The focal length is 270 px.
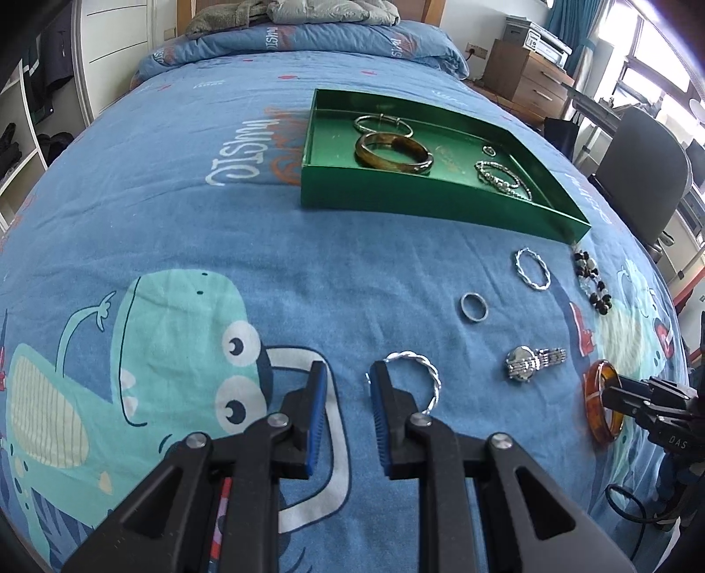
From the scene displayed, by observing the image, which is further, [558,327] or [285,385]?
[558,327]

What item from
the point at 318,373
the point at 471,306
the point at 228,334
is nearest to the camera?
the point at 318,373

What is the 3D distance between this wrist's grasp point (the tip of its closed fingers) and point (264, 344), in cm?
4.6

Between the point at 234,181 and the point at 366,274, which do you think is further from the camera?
the point at 234,181

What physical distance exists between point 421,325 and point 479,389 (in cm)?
5.3

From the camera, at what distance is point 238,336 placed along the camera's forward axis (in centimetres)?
13.7

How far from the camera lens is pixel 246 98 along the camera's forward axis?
1.073 feet

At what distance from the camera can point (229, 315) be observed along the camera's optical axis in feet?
0.465

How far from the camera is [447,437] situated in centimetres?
6.8

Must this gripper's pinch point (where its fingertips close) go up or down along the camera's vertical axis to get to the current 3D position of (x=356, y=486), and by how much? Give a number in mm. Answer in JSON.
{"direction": "down", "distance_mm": 57}

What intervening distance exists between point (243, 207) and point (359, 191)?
0.085m

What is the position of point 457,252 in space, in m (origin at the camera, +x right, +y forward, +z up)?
(0.078, 0.184, 0.032)

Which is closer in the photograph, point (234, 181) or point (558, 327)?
point (558, 327)

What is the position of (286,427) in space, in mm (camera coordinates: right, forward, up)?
(-19, 73, -39)

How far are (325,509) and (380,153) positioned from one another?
28.8 cm

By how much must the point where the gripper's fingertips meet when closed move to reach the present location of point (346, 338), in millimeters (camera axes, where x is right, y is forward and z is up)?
(-1, 15, 12)

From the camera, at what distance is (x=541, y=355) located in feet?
0.479

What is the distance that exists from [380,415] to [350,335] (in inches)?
2.51

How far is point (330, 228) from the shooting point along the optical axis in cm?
18.1

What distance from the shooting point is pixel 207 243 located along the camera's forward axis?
16.3 centimetres

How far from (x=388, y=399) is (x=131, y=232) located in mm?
221

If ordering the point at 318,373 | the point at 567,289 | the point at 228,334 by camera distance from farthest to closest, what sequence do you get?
the point at 567,289 > the point at 228,334 > the point at 318,373

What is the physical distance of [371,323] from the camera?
0.151 meters

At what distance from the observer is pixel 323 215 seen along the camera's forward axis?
0.185m

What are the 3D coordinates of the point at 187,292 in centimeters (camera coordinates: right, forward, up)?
(-9.8, 14.4, 0.2)

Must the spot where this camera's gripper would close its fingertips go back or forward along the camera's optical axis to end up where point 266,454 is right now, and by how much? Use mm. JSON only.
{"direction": "back", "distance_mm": 69}

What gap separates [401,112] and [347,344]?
329 mm
